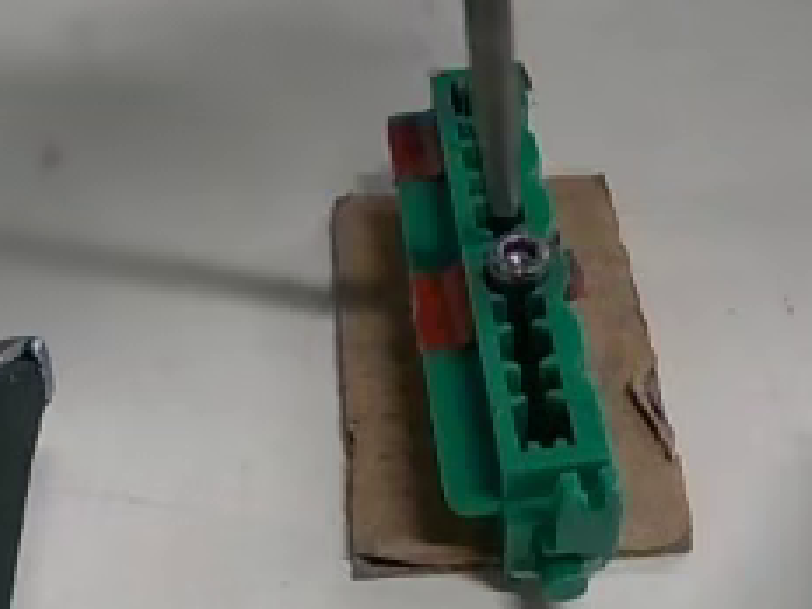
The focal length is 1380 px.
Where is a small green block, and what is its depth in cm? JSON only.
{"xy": [523, 442], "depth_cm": 10.0}
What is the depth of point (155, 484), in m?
0.11
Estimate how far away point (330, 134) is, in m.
0.13
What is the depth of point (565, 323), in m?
0.10
